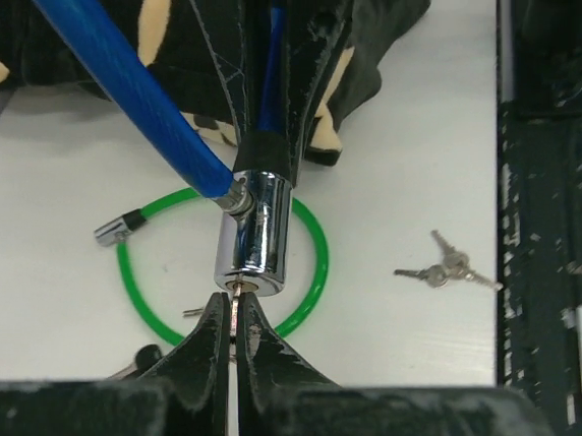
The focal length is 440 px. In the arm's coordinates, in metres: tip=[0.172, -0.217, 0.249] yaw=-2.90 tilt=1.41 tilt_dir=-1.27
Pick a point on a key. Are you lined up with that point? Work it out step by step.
Key: at (432, 274)
Going straight down, the gripper lands at: (235, 300)
Error right in the picture ≈ 0.090 m
Error up in the picture ≈ 0.106 m
Picture right, in the arm's axes = (cos(yaw), sin(yaw)) = (cos(-2.90), sin(-2.90)) = (-0.971, -0.239)
Picture up, in the arm's axes = (-sin(yaw), cos(yaw)) = (0.239, -0.971)
Move = error right × picture right + error up × picture up = 0.090 × (-0.971, -0.239) + 0.106 × (0.239, -0.971) = (-0.062, -0.124) m
Goal = tip + move = (0.172, -0.217) + (-0.062, -0.124) = (0.110, -0.341) m
Length of the move = √((-0.062)² + (-0.124)²) = 0.139 m
Lined up (within 0.02 m)? 0.139 ≥ 0.02, so no
